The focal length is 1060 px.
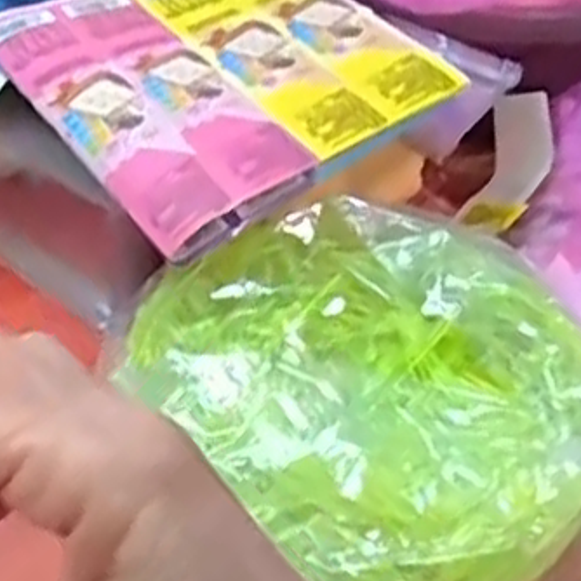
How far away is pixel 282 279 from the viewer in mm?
464

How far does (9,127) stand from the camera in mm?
495

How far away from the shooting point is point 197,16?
1.750ft

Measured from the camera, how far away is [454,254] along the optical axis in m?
0.45

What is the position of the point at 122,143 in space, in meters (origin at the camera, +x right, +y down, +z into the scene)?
(-0.072, -0.064, 0.462)

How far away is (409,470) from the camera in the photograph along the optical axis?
0.38 m

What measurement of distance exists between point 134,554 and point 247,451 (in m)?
0.20

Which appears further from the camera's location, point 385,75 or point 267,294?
point 385,75

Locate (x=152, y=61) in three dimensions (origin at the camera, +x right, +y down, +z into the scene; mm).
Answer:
(-65, -108, 503)

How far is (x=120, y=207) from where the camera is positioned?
1.493ft

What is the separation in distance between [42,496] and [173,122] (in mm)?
299

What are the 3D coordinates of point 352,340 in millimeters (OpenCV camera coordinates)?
(27, 21, 459)

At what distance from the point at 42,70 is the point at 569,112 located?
275 millimetres

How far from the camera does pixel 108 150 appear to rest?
1.521 ft

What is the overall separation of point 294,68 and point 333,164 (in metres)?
0.06

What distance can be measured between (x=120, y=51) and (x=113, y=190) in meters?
0.09

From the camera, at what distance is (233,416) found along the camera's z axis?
39.7 centimetres

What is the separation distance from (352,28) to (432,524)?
25.6 cm

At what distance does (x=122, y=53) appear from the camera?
1.660 feet
